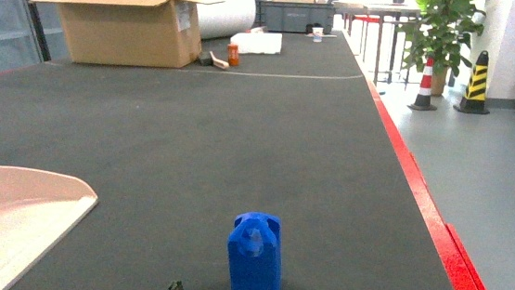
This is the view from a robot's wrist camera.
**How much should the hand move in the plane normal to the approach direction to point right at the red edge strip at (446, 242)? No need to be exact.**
Right by 17 cm, down by 22 cm.

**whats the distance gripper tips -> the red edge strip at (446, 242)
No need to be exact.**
42 cm.

